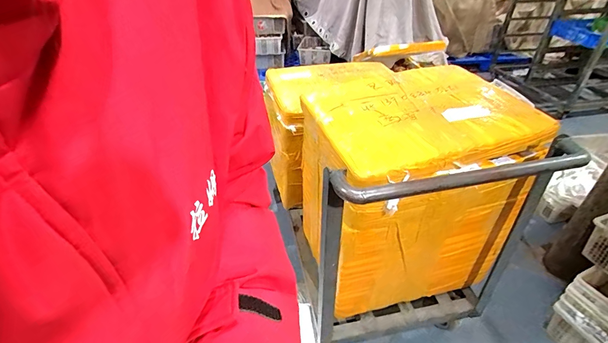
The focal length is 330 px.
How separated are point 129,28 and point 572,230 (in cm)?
194.6

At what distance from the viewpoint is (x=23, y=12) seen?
0.115 meters

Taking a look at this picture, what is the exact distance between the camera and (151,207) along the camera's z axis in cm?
16.6

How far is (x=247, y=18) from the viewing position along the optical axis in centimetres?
24.6

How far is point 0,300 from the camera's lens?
10.4 centimetres

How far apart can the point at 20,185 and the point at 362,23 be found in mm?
2845

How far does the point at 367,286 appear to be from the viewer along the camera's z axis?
100.2cm

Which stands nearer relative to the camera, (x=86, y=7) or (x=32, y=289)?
(x=32, y=289)

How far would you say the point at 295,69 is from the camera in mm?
1481

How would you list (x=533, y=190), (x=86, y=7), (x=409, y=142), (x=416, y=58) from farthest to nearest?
(x=416, y=58), (x=533, y=190), (x=409, y=142), (x=86, y=7)

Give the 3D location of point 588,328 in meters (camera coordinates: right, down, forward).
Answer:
(0.972, 0.534, 1.132)

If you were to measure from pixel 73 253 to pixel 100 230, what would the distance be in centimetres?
1.3

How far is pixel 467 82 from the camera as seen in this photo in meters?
1.010

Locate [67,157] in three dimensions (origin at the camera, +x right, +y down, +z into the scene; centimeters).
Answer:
(-9.1, -0.5, 12.8)

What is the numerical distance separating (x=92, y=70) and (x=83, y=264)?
0.083 m

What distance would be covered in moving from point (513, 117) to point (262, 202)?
2.619 ft

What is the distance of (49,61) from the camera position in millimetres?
130

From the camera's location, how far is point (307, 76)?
56.25 inches

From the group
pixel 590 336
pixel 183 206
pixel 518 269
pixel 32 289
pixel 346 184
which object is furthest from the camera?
pixel 518 269

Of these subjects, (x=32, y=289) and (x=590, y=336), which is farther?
(x=590, y=336)

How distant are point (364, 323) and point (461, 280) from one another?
371mm

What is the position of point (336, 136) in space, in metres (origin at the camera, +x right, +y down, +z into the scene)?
(0.083, -0.090, 0.861)
